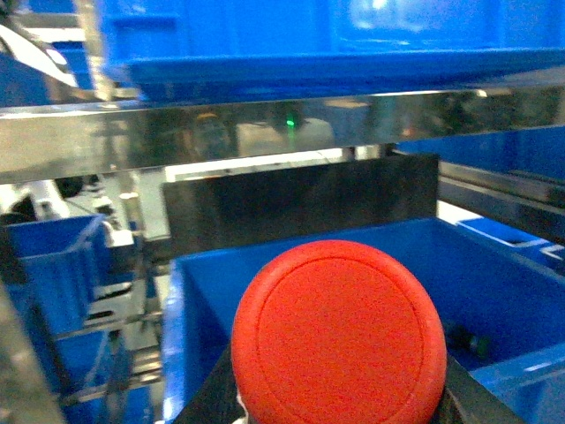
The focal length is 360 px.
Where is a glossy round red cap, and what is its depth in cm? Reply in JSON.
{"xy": [340, 334], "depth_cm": 6.5}
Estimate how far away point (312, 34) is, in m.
0.222
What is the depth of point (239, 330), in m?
0.066
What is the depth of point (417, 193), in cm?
63.8
